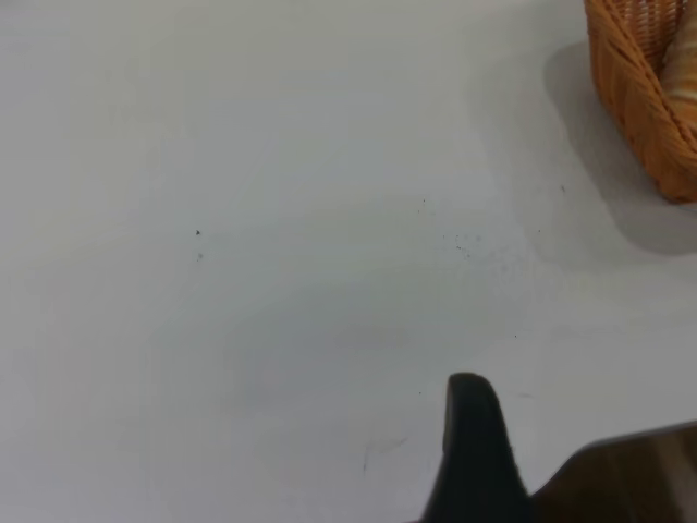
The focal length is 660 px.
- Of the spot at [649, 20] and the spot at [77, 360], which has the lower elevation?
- It's the spot at [77, 360].
